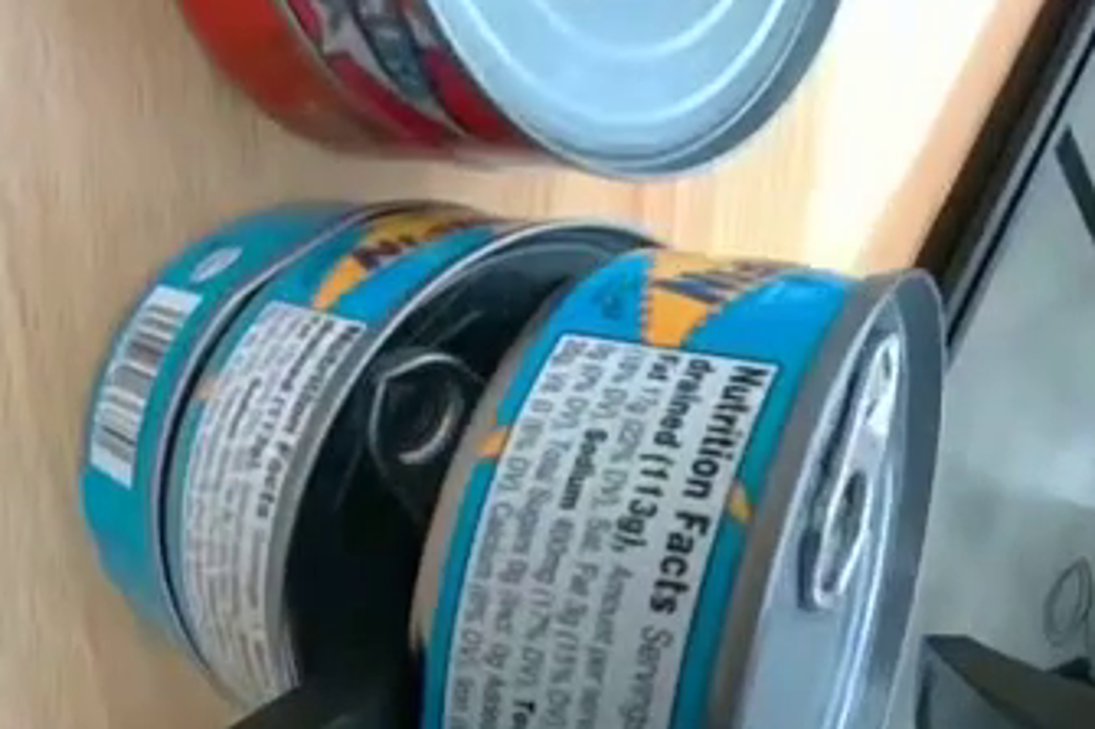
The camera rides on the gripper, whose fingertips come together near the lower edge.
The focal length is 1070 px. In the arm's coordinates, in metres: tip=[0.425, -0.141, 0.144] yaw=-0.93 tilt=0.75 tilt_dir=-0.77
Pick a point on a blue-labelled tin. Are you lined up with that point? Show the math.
Blue-labelled tin: pixel (645, 612)
Where the gripper would land if lowered vertically: (106, 471)
Gap right in the image ~ -0.012 m (measured parallel to the ground, though from here the point appears right of the landing spot)
Gap up in the image ~ 0.014 m (measured parallel to the ground, though from here the point appears below the landing spot)
Image right, in the arm's axes = (cos(yaw), sin(yaw)) = (cos(-0.93), sin(-0.93)) = (0.598, -0.802)
Image up, in the arm's axes = (-sin(yaw), cos(yaw)) = (0.802, 0.598)
Move = gap right * image right + gap up * image up = -0.012 * (0.598, -0.802) + 0.014 * (0.802, 0.598) = (0.004, 0.018) m
Target = tip + move = (0.425, -0.141) + (0.004, 0.018) = (0.429, -0.123) m
Length of the move = sqrt(0.004**2 + 0.018**2) = 0.018 m
Lined up (within 0.02 m)? 0.018 < 0.02, so yes
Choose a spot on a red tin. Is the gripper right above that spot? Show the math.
Red tin: pixel (452, 11)
Where the gripper would land if lowered vertically: (106, 471)
Gap right in the image ~ 0.003 m
Gap up in the image ~ 0.070 m
Image right, in the arm's axes = (cos(yaw), sin(yaw)) = (cos(-0.93), sin(-0.93)) = (0.598, -0.802)
Image up, in the arm's axes = (-sin(yaw), cos(yaw)) = (0.802, 0.598)
Move = gap right * image right + gap up * image up = 0.003 * (0.598, -0.802) + 0.070 * (0.802, 0.598) = (0.058, 0.039) m
Target = tip + move = (0.425, -0.141) + (0.058, 0.039) = (0.483, -0.102) m
Length of the move = sqrt(0.058**2 + 0.039**2) = 0.070 m
Lined up (within 0.02 m)? 0.070 >= 0.02, so no
